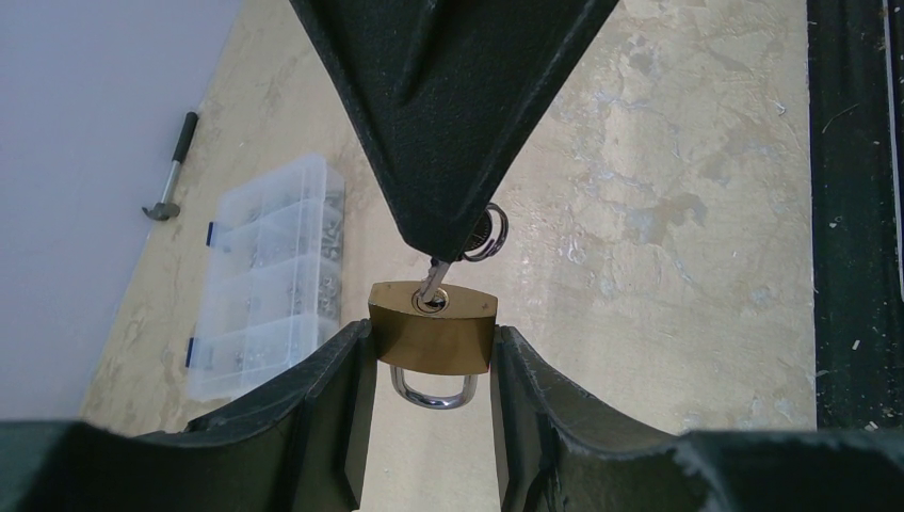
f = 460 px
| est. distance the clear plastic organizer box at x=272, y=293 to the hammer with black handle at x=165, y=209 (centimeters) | 31.1 |
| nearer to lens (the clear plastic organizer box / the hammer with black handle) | clear plastic organizer box |
